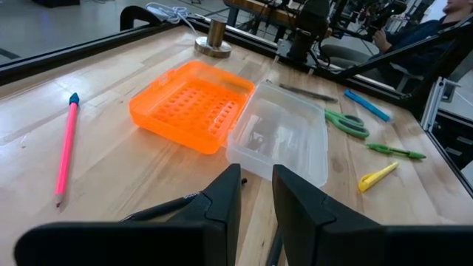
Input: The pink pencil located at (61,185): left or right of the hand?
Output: left
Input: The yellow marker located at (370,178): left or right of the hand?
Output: right
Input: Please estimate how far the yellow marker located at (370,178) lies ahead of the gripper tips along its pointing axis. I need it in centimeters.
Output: 22.2 centimeters
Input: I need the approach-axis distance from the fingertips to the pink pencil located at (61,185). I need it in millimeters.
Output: 97 millimeters
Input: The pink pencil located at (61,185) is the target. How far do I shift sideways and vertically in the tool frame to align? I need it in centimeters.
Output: 17.7 centimeters to the left; 6.5 centimeters down
